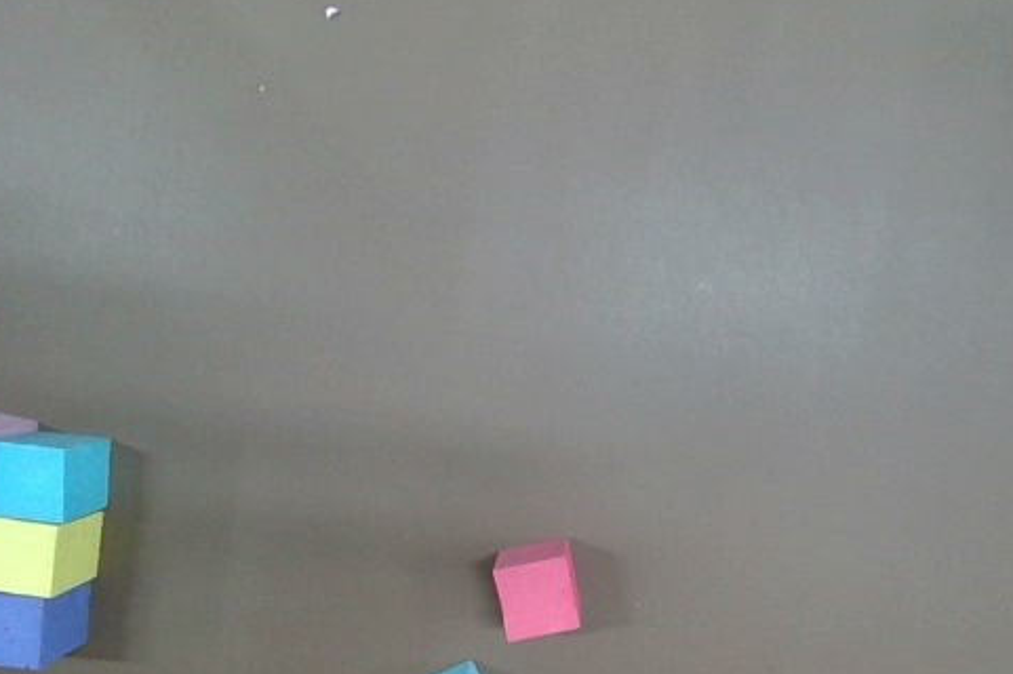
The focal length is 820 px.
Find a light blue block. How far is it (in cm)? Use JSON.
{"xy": [43, 477], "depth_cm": 61.5}
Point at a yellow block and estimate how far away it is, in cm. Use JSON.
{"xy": [24, 557], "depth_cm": 61.8}
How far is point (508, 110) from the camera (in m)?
0.66
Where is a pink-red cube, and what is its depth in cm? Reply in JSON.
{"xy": [533, 576], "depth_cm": 63.4}
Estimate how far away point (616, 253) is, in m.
0.67
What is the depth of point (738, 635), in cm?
70.5
